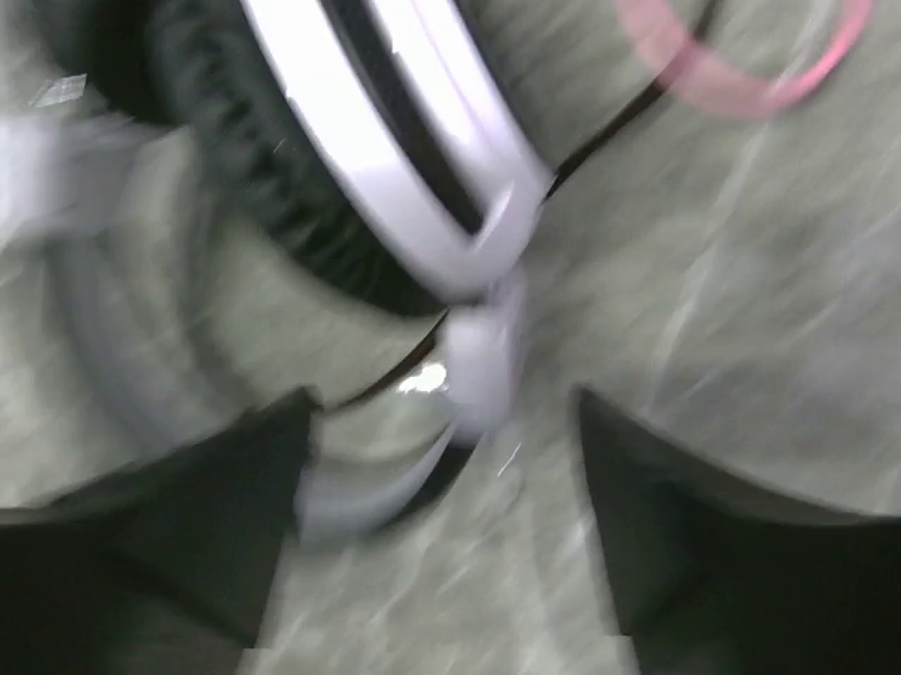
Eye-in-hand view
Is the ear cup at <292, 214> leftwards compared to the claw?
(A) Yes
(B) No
A

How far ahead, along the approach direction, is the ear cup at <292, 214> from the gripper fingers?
0.9 cm

